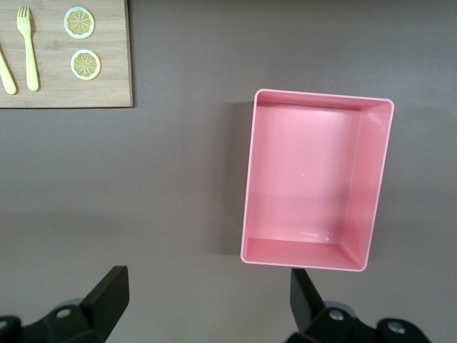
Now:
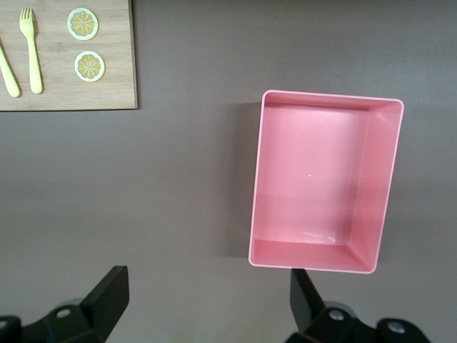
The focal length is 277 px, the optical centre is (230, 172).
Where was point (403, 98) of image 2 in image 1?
[395, 98]
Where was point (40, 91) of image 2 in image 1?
[36, 88]
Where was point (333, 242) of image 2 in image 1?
[326, 240]
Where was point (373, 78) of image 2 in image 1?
[365, 78]
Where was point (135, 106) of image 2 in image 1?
[130, 104]
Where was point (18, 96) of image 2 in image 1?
[14, 93]
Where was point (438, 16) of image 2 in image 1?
[428, 19]
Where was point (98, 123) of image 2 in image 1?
[94, 121]
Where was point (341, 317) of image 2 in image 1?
on the gripper
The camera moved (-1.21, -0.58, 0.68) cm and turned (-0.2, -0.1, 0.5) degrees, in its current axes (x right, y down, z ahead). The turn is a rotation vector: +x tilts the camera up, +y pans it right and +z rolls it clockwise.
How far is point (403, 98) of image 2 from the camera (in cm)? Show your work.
Match in image 1: (395, 98)
Lens distortion: small
Without the rotation = (395, 98) rotated by (0.2, 0.1, -0.5) degrees = (395, 95)
Parallax in x = 395 − 403 = -8 px, too small to triangulate
Depth ≈ 56.0 cm
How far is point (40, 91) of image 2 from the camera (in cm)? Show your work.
Match in image 1: (36, 88)
Lens distortion: small
Without the rotation = (36, 88) rotated by (0.2, 0.1, -0.5) degrees = (36, 89)
Parallax in x = 36 − 40 = -4 px, too small to triangulate
Depth ≈ 55.9 cm
